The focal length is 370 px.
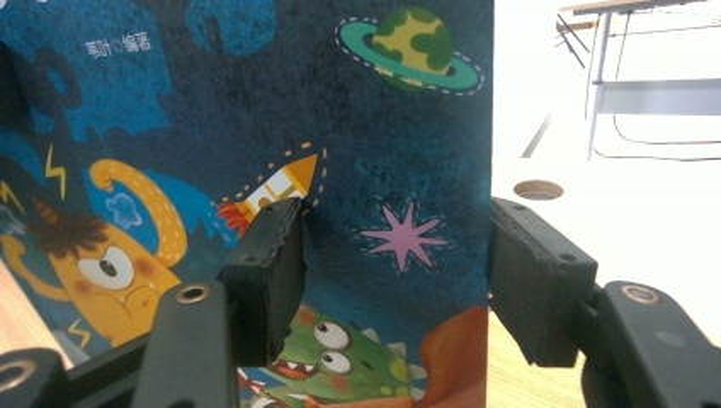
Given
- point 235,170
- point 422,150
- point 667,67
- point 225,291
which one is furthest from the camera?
point 667,67

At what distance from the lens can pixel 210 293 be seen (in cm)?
6.5

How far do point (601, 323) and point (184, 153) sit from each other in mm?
119

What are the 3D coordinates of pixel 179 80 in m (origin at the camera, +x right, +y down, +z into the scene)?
(-0.052, -0.036, 0.106)

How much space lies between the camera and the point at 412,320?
0.349ft

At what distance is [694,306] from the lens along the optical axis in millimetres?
238

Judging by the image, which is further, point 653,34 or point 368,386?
point 653,34

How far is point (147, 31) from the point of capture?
0.103 meters

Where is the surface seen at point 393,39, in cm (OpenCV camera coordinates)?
(0.7, -3.6, 8.2)

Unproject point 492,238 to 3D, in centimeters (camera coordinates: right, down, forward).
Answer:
(3.2, 0.9, 9.0)

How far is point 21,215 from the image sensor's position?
17.7cm

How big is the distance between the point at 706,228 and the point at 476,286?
0.333 metres

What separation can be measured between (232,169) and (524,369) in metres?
0.204

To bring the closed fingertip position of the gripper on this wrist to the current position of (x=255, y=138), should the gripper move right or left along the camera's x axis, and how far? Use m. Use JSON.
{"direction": "left", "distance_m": 0.038}

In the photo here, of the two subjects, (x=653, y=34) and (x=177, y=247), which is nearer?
(x=177, y=247)

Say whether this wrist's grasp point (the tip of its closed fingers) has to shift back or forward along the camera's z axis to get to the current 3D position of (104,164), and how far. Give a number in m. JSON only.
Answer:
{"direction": "forward", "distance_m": 0.031}

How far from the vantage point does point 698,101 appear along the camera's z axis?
146.5 centimetres

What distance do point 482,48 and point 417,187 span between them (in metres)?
0.034

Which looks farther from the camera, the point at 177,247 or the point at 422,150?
the point at 177,247

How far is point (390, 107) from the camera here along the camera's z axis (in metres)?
0.086

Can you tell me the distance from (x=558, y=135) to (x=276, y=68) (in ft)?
7.652

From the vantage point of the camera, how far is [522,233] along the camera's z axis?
81mm

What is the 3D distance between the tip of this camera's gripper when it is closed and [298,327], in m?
0.052

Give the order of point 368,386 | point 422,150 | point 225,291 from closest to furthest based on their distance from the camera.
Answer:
point 225,291 < point 422,150 < point 368,386

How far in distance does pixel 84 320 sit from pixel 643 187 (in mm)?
481

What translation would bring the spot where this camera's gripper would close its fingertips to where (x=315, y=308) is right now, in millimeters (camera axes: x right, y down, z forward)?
(-24, 28, 10)

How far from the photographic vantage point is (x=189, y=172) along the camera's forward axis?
0.401 feet
